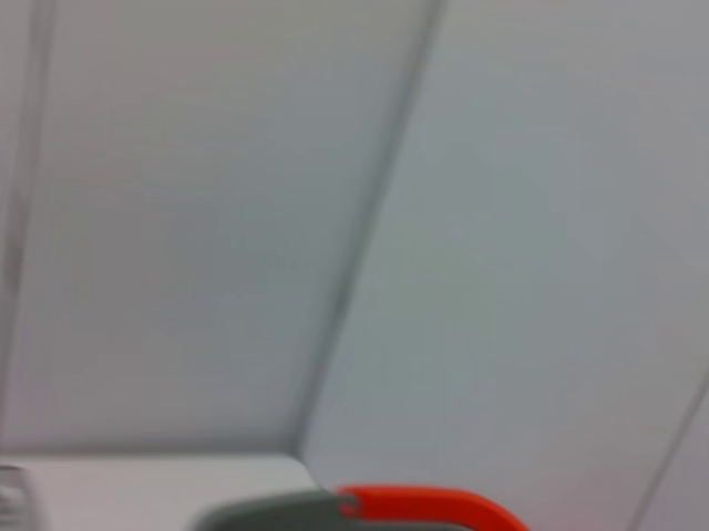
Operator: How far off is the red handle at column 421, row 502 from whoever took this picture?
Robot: Approximately 486 millimeters
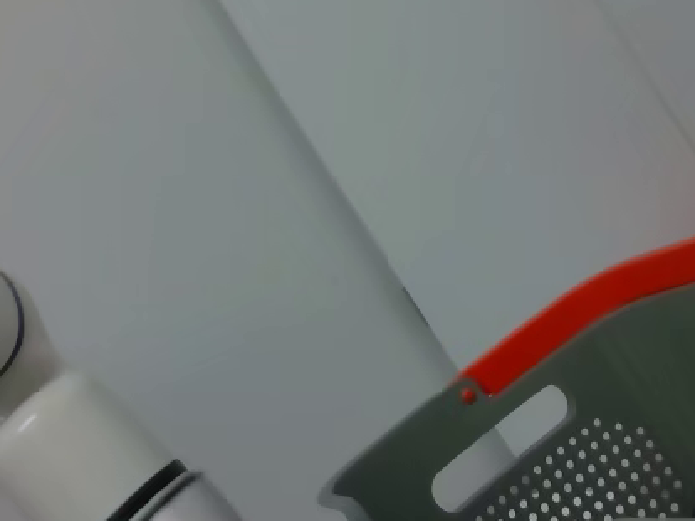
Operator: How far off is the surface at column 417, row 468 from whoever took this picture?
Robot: Approximately 595 millimeters
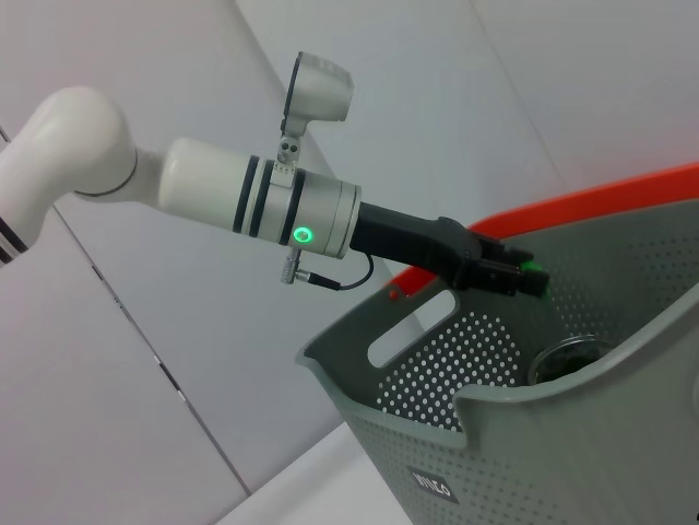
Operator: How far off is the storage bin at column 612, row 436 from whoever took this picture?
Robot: Approximately 295 millimeters
